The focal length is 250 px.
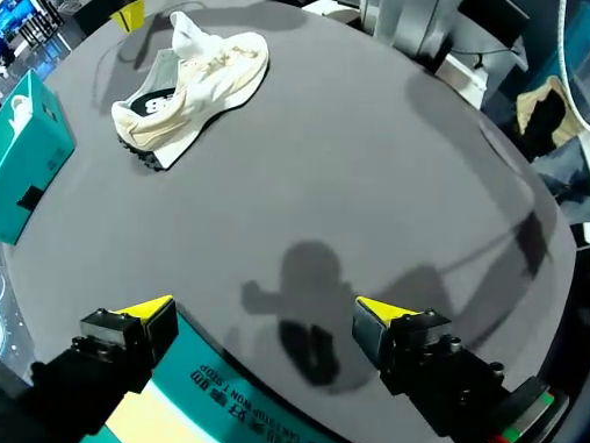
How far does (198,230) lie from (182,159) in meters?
0.113

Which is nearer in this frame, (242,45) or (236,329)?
(236,329)

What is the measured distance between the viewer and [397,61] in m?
0.388

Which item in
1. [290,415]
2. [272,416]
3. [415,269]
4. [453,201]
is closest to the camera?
[272,416]

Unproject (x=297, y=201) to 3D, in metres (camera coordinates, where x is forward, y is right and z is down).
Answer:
(0.312, 0.004, -0.025)

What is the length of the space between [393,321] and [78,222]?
0.461 m

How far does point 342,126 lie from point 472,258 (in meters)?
0.280

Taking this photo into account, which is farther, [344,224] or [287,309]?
[344,224]

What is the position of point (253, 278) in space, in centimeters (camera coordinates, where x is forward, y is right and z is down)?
(28.7, -4.9, 6.8)

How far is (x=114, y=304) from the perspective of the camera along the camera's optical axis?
0.883 ft

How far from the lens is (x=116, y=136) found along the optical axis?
0.341 m

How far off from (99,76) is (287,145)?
560 mm

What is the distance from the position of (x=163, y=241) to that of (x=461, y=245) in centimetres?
42.0

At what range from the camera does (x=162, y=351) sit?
0.079 metres

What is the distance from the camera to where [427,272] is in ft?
0.946

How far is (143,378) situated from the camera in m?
0.059

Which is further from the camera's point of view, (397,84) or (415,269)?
(397,84)

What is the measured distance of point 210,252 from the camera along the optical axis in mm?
294

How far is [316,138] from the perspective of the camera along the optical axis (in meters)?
0.336

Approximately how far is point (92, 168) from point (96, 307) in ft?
0.811

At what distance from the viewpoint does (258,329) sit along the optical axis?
0.271 meters

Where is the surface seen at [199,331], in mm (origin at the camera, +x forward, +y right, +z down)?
(267, -116, 139)

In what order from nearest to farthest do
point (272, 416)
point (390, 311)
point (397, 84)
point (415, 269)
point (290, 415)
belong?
point (390, 311) → point (272, 416) → point (290, 415) → point (415, 269) → point (397, 84)
